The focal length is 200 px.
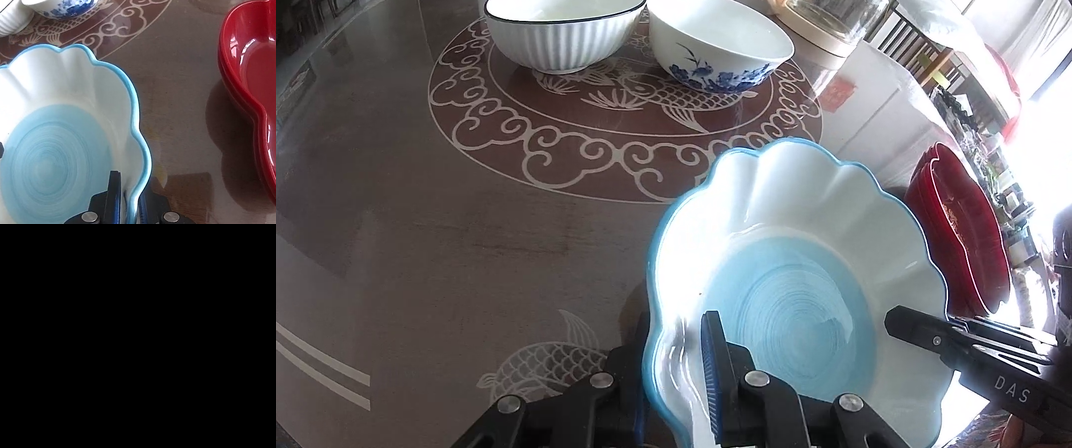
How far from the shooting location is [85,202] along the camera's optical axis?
12.8 cm

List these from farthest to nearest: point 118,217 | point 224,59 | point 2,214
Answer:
point 2,214 > point 224,59 > point 118,217

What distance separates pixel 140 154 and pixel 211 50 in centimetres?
12.4

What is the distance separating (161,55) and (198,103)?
5.6 cm

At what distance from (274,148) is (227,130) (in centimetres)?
4.0

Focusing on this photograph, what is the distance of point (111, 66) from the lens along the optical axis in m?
0.113

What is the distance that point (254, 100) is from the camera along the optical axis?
87 millimetres

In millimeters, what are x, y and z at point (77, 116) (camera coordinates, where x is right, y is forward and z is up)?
(-48, 153, -3)

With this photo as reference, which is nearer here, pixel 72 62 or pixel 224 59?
pixel 224 59

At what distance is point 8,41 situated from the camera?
0.255 m

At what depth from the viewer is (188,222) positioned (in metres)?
0.070

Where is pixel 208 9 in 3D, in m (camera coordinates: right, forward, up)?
(0.077, 0.185, 0.111)

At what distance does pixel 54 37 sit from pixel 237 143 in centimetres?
22.6

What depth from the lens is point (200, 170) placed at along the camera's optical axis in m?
0.131

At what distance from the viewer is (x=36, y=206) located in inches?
5.25

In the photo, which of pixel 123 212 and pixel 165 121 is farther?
pixel 165 121

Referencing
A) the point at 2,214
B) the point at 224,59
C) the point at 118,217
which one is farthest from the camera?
the point at 2,214

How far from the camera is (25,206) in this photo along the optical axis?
135 millimetres

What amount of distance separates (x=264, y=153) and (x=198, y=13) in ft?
0.530

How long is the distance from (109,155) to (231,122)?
0.093 m

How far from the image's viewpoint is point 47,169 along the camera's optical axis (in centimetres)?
14.4

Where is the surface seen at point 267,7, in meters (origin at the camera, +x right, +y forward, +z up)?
(0.097, 0.111, 0.079)

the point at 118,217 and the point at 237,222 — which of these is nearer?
the point at 118,217
